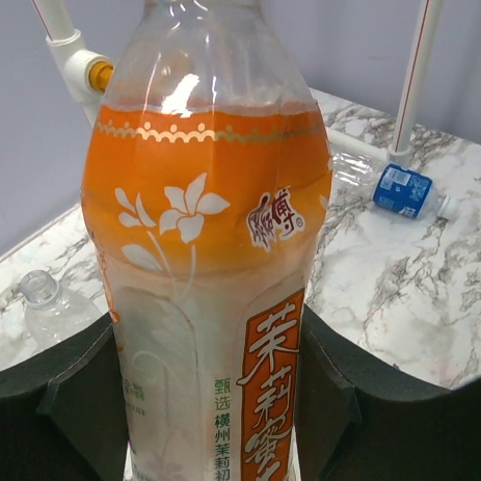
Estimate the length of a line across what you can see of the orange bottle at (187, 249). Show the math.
Real size: about 5.1 cm
Endpoints: (97, 249), (315, 249)
Size in the image = 315 - 97 = 218 px
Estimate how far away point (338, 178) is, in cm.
69.1
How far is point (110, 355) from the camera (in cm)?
10.3
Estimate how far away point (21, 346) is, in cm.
55.6
